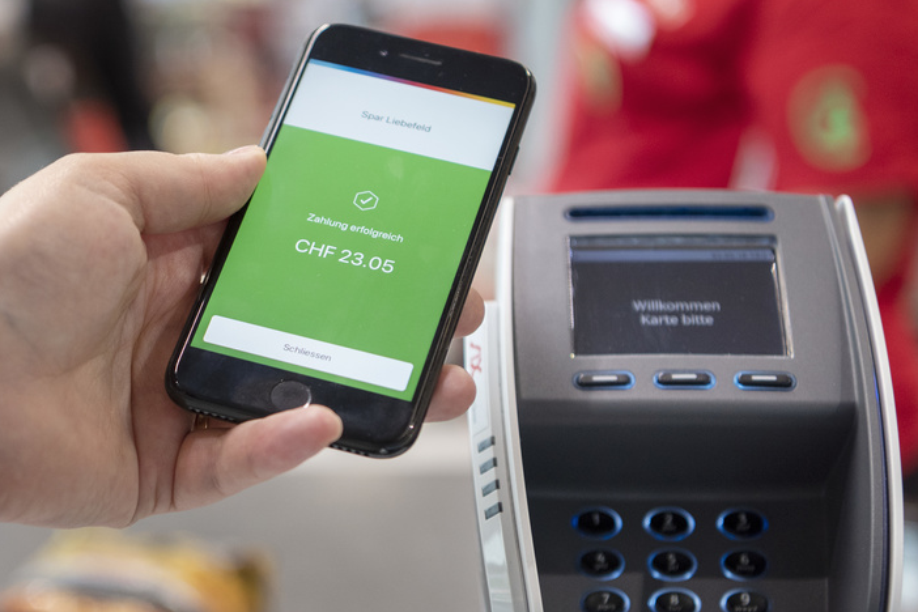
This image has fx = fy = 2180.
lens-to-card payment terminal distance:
61.9 cm.
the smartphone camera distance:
69.6 cm.
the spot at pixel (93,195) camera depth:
69.3 cm.
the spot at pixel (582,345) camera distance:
62.4 cm.
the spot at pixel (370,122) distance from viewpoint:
71.3 cm.
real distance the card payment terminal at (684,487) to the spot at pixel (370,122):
16.9 cm.
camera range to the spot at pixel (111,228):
69.7 cm.
